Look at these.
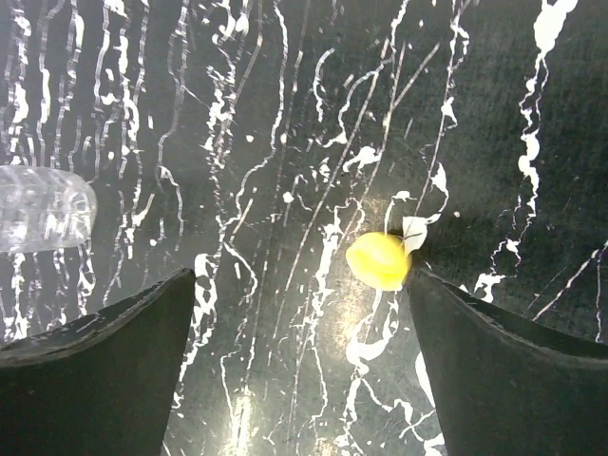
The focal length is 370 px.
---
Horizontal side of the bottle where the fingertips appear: right
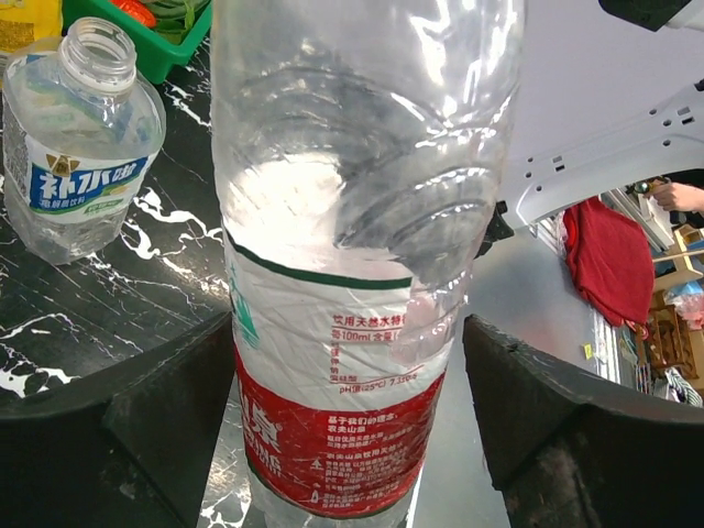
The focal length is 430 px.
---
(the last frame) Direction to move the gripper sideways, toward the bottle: left.
